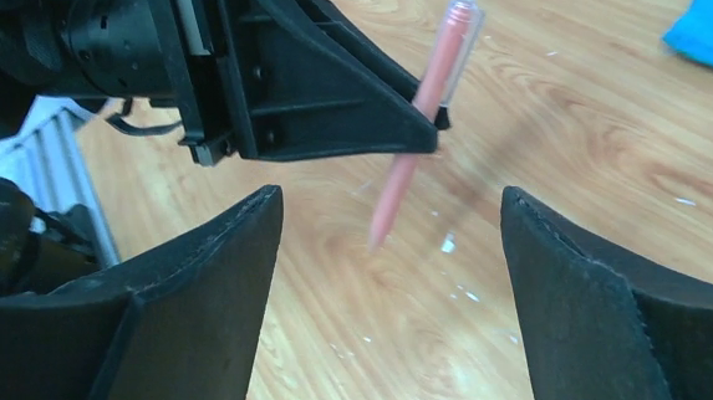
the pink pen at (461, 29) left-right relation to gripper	Right.
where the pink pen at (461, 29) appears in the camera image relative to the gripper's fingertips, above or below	Above.
